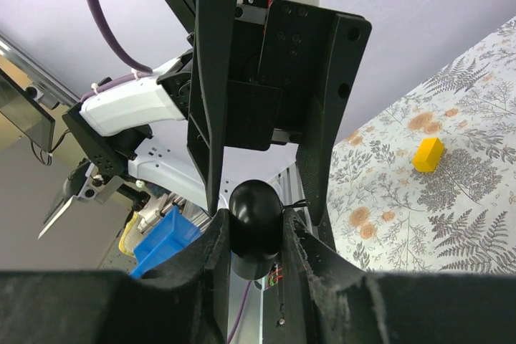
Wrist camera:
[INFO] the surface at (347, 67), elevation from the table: 295 mm
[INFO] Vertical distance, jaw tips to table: 292 mm
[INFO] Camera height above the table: 362 mm
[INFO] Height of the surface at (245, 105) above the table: 316 mm
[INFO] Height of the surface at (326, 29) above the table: 317 mm
